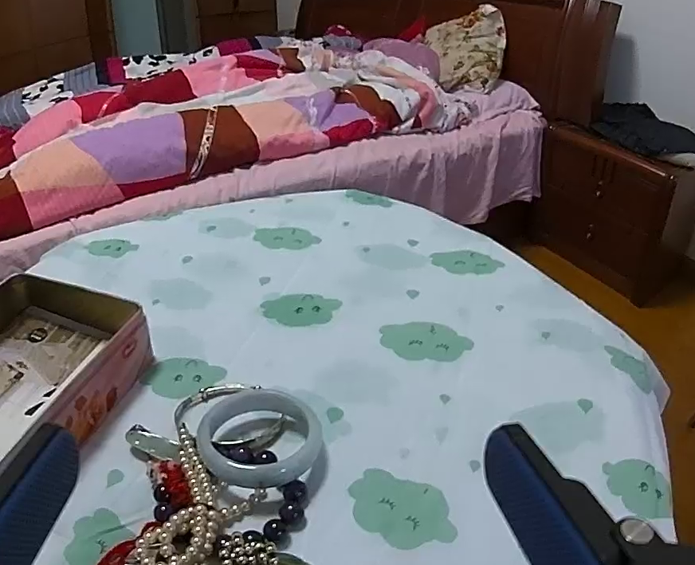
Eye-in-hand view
The bench @ [452, 304] — depth?
A: 0.409 metres
B: 4.244 metres
C: 0.892 metres
D: 1.945 metres
-> A
Pixel [265, 146] — depth?
A: 1.139 metres
B: 2.745 metres
C: 0.733 metres
D: 1.768 metres
-> A
Pixel [628, 311] — depth?
A: 1.404 metres
B: 4.885 metres
C: 9.113 metres
D: 2.618 metres
-> A
